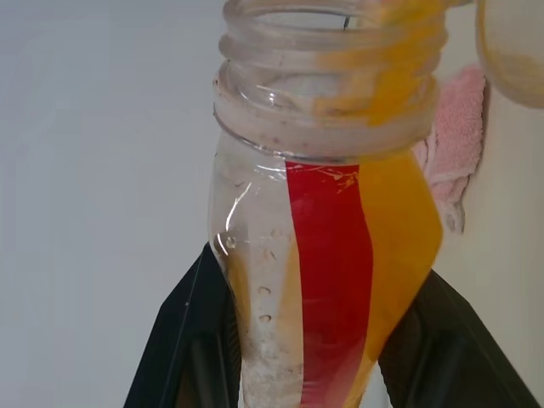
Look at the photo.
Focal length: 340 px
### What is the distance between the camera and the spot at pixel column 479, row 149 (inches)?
11.9 inches, roughly.

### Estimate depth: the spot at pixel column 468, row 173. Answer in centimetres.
I'd say 31.0 centimetres.

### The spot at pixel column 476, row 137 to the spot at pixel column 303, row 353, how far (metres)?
~0.304 metres

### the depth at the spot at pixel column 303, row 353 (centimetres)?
I'd say 7.0 centimetres.

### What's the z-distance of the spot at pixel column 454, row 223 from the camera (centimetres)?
About 32.8 centimetres.

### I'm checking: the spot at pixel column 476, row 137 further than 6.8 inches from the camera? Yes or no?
Yes.

